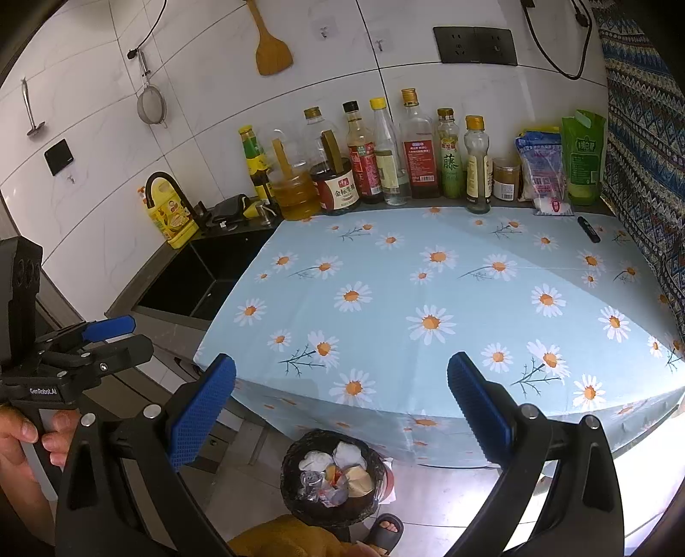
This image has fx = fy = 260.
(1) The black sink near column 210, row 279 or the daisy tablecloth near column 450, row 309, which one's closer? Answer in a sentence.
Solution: Looking at the daisy tablecloth near column 450, row 309 and the black sink near column 210, row 279, the camera sits closer to the daisy tablecloth.
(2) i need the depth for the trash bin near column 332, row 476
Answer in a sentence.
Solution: The estimated depth of the trash bin near column 332, row 476 from the camera is 52.3cm.
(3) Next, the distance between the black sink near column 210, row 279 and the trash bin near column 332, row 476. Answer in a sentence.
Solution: The actual distance between the black sink near column 210, row 279 and the trash bin near column 332, row 476 is close to 77.0cm.
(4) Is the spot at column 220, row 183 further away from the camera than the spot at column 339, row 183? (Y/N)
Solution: Y
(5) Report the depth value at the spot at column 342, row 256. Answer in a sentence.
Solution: The z-distance from the camera to the spot at column 342, row 256 is 49.0cm.
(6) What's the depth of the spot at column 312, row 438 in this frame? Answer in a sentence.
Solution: The camera sees the spot at column 312, row 438 at a depth of 56.1cm.
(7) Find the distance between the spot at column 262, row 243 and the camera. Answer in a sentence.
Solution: The distance between the lens and the spot at column 262, row 243 is 70.9cm.
